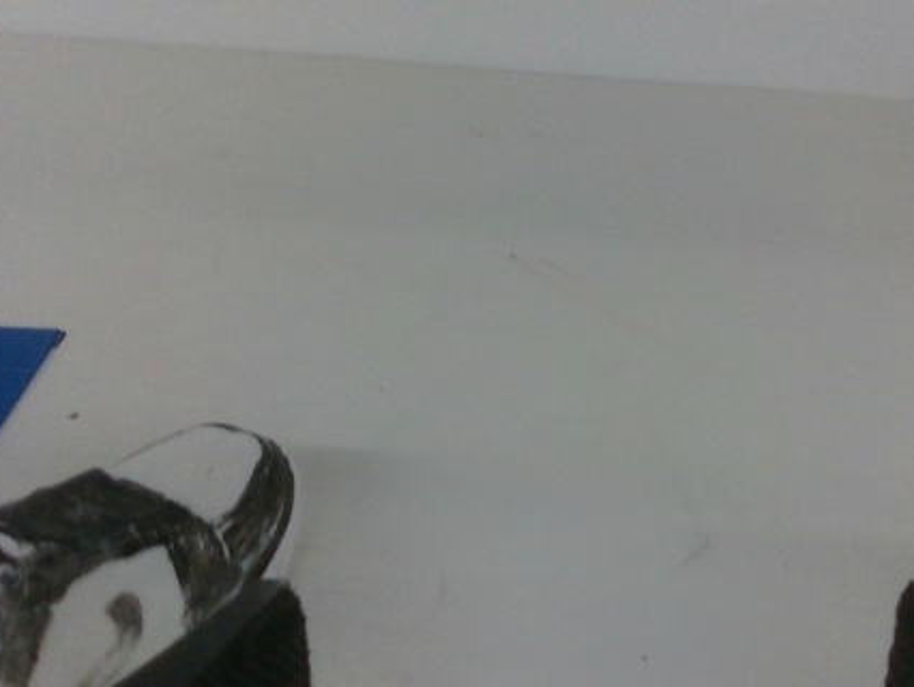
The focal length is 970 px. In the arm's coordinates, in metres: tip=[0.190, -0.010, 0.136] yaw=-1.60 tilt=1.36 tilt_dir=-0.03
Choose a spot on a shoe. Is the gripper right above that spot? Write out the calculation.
Shoe: at (82, 580)
Going straight down, the gripper lands: below the picture
Gap right in the picture ≈ -0.110 m
Gap up in the picture ≈ 0.078 m
Picture right, in the arm's axes = (cos(yaw), sin(yaw)) = (cos(-1.60), sin(-1.60)) = (-0.029, -1.000)
Picture up, in the arm's axes = (-sin(yaw), cos(yaw)) = (1.000, -0.029)
Move = gap right × picture right + gap up × picture up = -0.110 × (-0.029, -1.000) + 0.078 × (1.000, -0.029) = (0.081, 0.108) m
Target = tip + move = (0.190, -0.010) + (0.081, 0.108) = (0.271, 0.098) m
Distance to move = √(0.081² + 0.108²) = 0.135 m
Lined up (within 0.02 m)? 0.135 ≥ 0.02, so no
